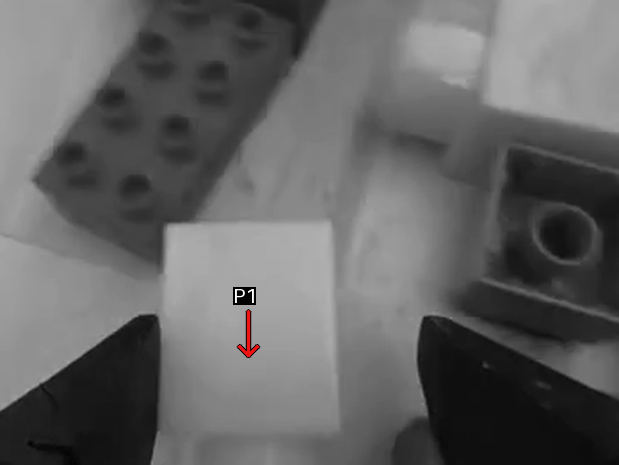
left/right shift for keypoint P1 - left 0.9 centimeters
